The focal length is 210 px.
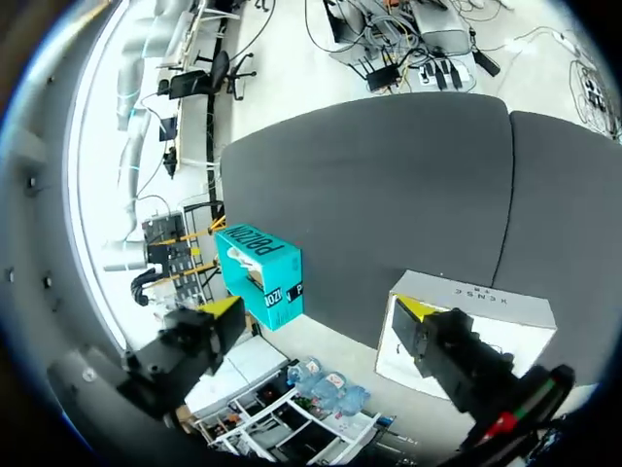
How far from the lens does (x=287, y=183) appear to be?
65.1cm

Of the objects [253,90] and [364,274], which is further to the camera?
[253,90]

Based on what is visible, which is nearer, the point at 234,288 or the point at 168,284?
the point at 234,288

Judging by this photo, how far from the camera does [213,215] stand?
3.171 m

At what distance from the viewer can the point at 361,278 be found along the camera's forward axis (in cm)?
53.0

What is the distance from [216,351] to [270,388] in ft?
10.038

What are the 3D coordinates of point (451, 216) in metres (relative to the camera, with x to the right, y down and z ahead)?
(0.267, -0.024, 0.338)

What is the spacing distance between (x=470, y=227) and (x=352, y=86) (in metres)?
1.186

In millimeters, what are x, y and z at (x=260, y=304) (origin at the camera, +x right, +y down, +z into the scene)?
(-230, 317, 798)

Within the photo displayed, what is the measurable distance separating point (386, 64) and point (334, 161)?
2.907 feet

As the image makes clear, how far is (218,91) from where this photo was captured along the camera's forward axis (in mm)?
1836

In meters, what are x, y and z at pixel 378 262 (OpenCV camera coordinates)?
(0.155, 0.083, 0.482)

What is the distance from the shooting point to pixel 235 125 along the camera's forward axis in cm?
230.0

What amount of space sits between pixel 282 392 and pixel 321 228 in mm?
2714

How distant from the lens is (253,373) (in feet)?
7.779

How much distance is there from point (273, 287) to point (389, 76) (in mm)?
1176

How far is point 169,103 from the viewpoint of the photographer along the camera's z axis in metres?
2.041

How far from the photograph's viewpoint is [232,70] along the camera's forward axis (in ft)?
6.111

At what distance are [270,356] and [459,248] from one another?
3.279m

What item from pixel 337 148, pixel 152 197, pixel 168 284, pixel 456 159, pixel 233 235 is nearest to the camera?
pixel 456 159

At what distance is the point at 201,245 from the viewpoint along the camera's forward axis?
2.983m

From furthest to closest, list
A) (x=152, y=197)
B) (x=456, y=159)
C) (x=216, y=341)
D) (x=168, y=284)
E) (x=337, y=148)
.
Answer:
(x=168, y=284) > (x=152, y=197) > (x=337, y=148) > (x=456, y=159) > (x=216, y=341)
